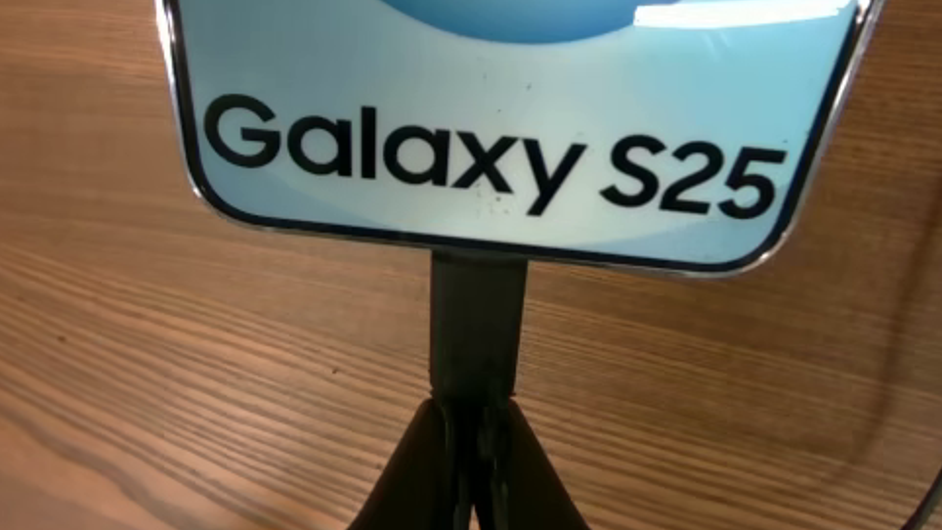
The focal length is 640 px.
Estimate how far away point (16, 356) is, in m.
0.412
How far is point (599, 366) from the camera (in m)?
0.287
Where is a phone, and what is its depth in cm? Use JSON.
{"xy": [513, 40], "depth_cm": 5.8}
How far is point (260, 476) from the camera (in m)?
0.349
